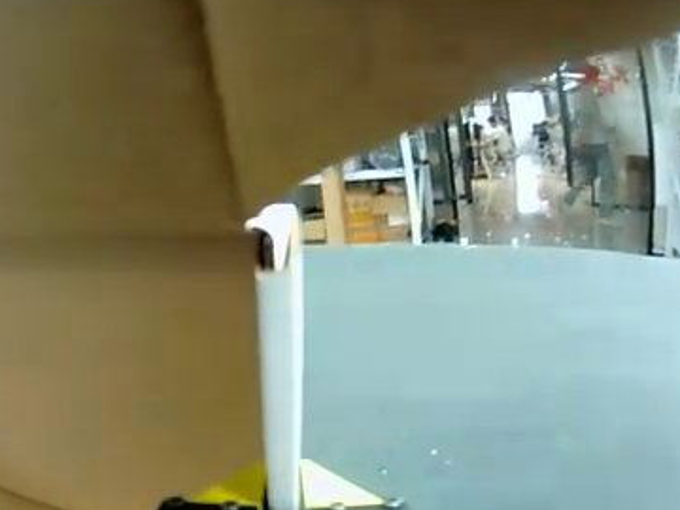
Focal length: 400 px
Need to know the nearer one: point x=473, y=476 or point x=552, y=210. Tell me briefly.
The nearer one is point x=473, y=476.

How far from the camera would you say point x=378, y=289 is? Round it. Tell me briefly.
About 44cm from the camera.

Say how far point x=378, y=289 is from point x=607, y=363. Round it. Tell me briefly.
That's roughly 26cm.

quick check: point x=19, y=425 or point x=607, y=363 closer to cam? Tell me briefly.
Point x=19, y=425 is closer to the camera.

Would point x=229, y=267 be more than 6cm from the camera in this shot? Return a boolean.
true

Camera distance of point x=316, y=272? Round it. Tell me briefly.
Estimated at 53cm.

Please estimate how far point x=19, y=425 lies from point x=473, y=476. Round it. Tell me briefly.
Roughly 21cm.

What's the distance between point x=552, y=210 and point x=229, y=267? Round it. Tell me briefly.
roughly 391cm

